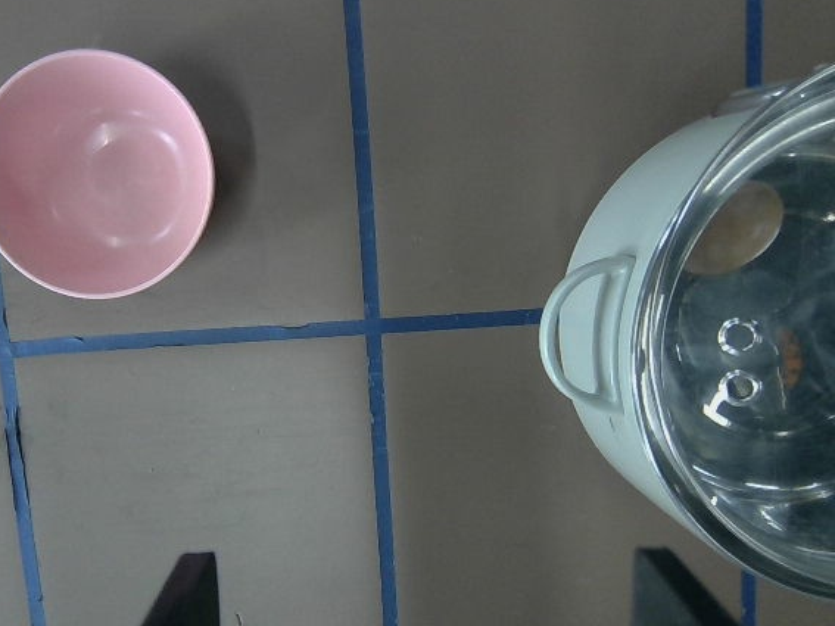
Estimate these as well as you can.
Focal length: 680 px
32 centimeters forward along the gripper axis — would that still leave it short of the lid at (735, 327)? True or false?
False.
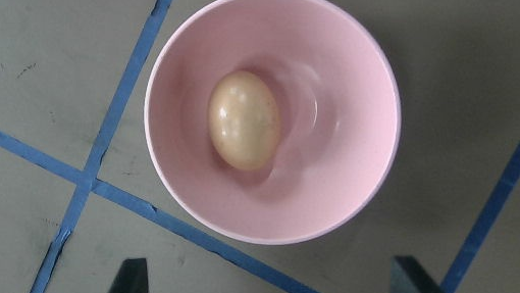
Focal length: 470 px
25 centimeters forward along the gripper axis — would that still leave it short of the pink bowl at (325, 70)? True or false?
False.
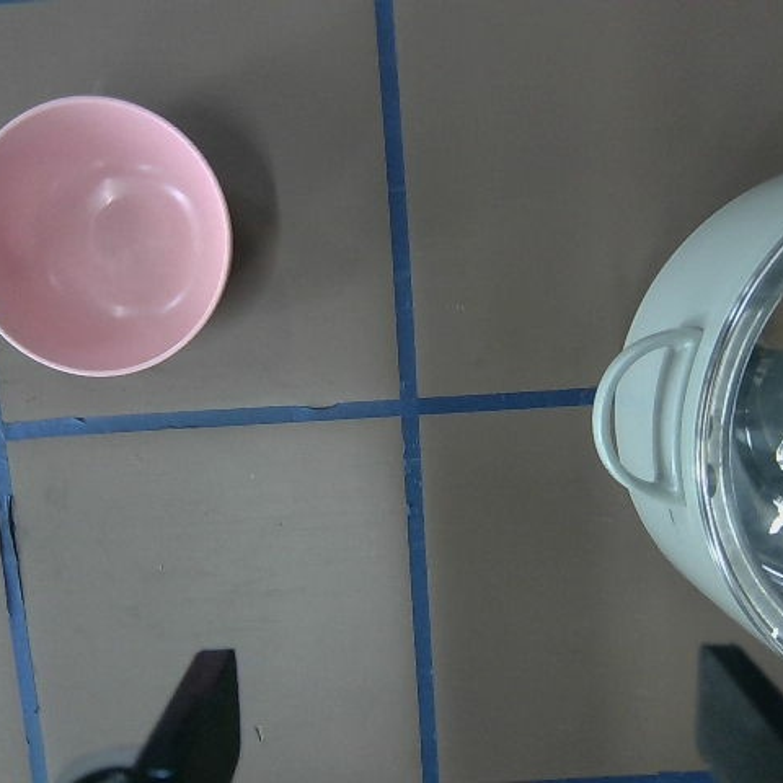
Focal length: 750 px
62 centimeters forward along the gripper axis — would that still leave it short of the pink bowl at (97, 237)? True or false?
False.
